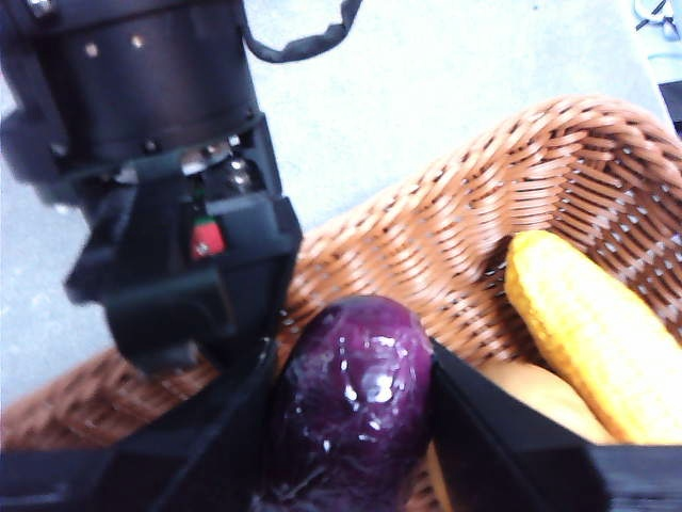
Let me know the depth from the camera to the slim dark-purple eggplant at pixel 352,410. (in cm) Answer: 9.8 centimetres.
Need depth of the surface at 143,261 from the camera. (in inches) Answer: 4.7 inches.
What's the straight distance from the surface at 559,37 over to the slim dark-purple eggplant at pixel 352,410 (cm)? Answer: 29.5 centimetres.
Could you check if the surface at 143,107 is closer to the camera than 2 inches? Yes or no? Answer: No.
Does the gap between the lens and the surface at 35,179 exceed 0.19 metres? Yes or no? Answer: No.
